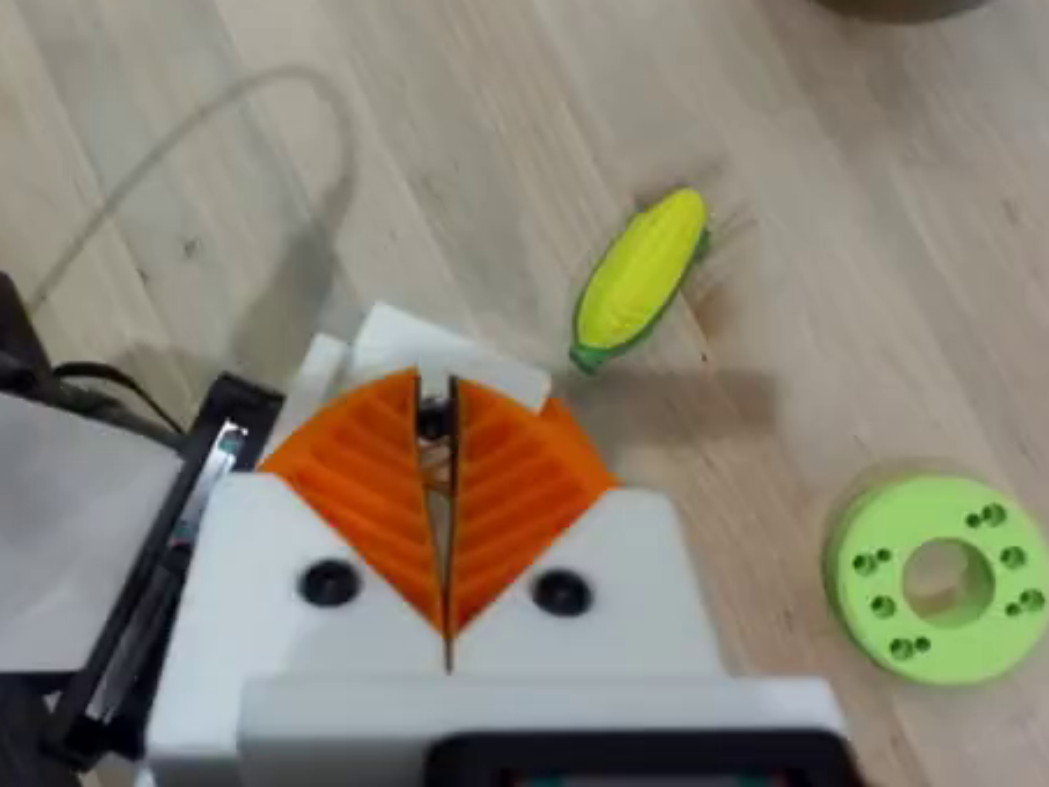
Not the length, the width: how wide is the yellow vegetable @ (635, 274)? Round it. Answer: ~4 cm
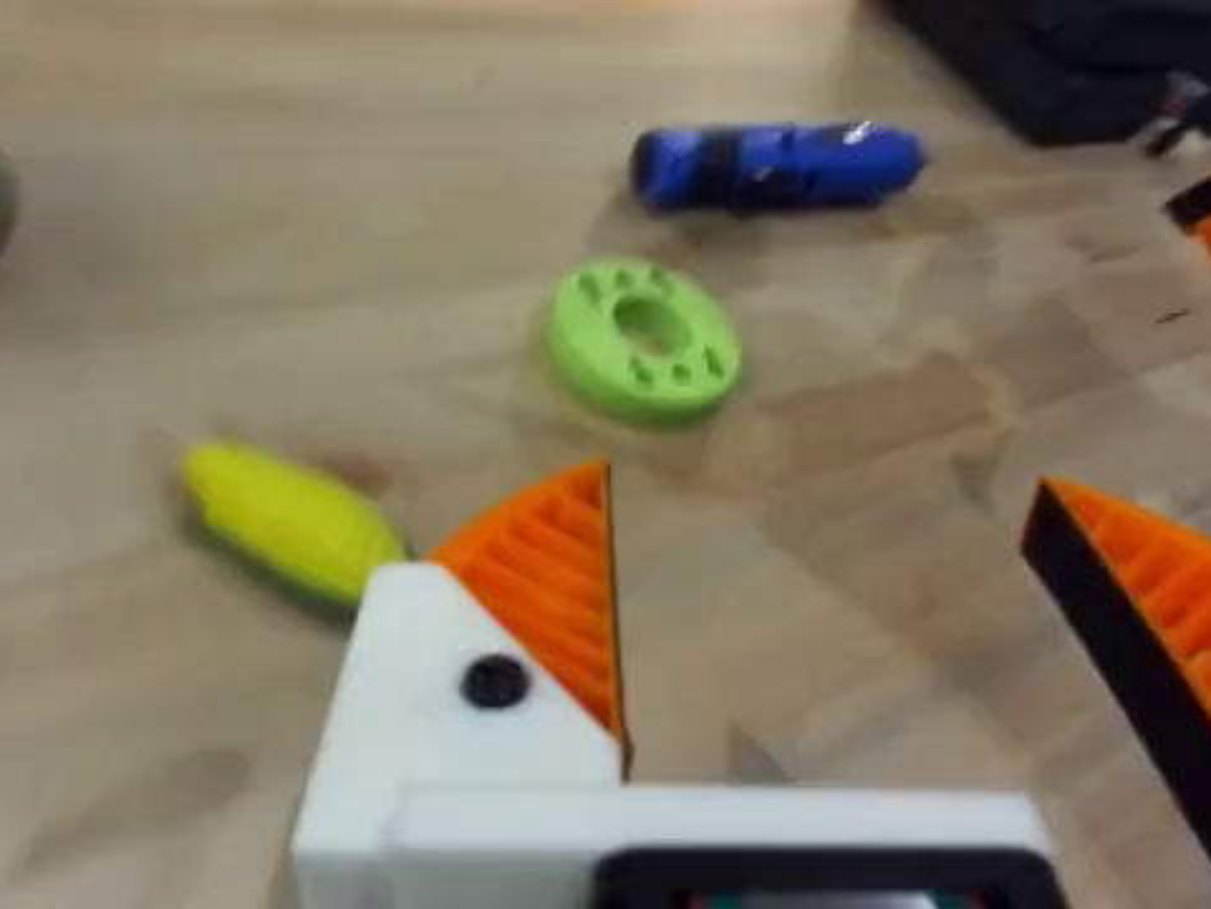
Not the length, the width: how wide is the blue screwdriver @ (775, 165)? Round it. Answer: ~5 cm
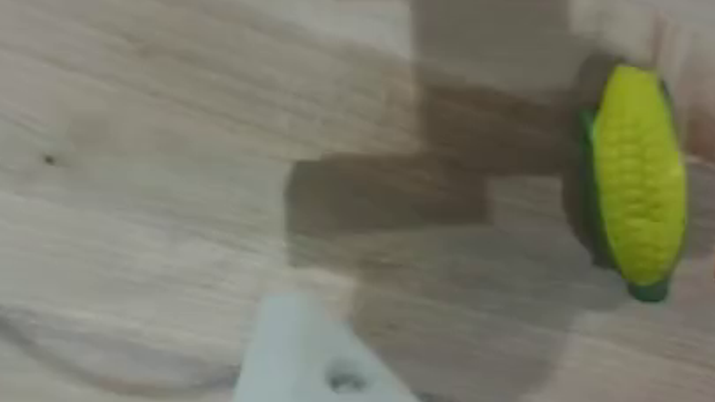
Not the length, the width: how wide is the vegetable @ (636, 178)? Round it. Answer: ~3 cm
